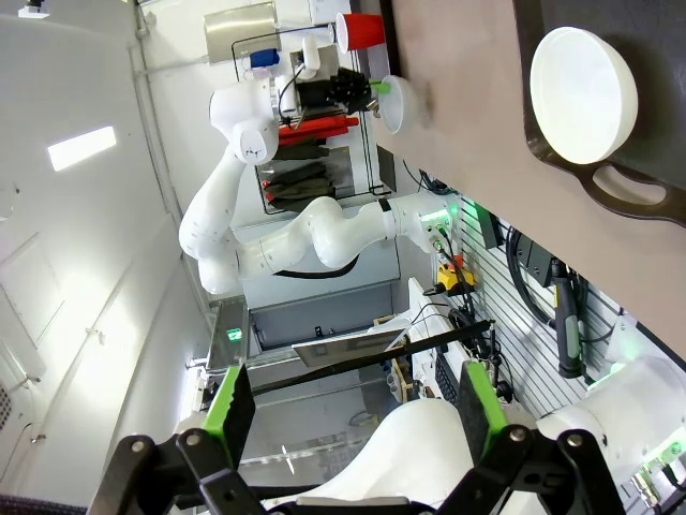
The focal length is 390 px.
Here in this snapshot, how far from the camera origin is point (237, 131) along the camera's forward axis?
70.1 cm

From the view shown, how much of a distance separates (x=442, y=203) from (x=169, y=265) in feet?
10.72

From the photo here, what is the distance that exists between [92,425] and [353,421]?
262.8 cm

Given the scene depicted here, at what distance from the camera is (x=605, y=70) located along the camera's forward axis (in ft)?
0.68

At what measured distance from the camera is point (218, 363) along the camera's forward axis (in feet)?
12.97

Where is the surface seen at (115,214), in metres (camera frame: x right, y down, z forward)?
(-1.826, -0.408, 2.652)

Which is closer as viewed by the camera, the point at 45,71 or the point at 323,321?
the point at 45,71

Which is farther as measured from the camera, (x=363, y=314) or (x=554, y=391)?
(x=363, y=314)

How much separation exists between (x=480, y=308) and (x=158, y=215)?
3.41 metres

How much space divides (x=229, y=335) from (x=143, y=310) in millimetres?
1614

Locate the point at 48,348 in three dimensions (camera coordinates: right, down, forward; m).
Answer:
(-1.610, 0.440, 1.617)

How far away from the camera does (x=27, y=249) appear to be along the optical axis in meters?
1.57

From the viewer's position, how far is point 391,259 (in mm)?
4806

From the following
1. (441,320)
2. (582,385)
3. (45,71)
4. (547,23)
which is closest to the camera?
(547,23)

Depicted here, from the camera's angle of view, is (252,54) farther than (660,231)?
Yes

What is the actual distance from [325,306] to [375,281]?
0.74 meters

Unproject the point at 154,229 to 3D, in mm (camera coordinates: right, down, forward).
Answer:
(-1830, -350, 3358)

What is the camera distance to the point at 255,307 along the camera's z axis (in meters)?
4.88

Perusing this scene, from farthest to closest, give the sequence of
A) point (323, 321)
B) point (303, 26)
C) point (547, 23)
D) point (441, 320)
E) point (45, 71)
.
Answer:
1. point (323, 321)
2. point (303, 26)
3. point (45, 71)
4. point (441, 320)
5. point (547, 23)

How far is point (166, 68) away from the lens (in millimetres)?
3309

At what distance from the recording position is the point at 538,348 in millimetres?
744

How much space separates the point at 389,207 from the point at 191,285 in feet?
11.89

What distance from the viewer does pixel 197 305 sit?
13.776 ft
